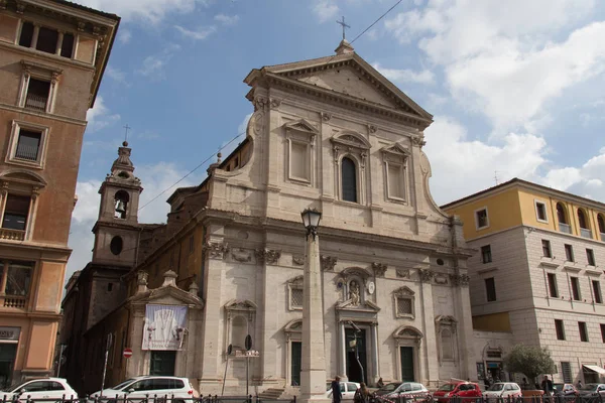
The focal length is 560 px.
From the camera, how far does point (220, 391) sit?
86.0 feet

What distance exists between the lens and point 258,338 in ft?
93.0

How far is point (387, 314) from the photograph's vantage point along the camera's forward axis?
32.1 meters

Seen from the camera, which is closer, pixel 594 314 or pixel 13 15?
pixel 13 15

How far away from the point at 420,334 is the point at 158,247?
17.9m

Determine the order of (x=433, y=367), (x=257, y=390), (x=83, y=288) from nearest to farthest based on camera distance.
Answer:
(x=257, y=390), (x=433, y=367), (x=83, y=288)

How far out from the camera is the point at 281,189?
31438mm

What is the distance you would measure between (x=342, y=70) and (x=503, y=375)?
2185 cm

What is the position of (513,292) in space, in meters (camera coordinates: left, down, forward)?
(-14.36, 6.20, 38.06)

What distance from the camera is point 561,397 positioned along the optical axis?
18.0 metres

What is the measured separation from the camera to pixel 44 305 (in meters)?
22.3

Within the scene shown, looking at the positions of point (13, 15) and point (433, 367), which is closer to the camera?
point (13, 15)

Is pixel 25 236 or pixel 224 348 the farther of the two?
pixel 224 348

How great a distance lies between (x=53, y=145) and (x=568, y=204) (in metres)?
36.0

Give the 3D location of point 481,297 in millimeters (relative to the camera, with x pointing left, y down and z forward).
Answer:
(-13034, 7013, 40781)

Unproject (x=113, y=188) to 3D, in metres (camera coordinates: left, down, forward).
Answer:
(16.57, -1.10, 49.09)

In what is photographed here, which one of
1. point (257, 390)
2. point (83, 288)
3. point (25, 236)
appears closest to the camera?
point (25, 236)

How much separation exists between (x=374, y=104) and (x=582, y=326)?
21.4m

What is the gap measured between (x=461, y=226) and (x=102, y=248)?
29124 mm

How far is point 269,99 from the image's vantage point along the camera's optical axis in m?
32.6

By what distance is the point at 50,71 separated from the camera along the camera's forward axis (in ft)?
83.1

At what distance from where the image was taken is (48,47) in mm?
25875

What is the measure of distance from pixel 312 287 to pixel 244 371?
1199 centimetres
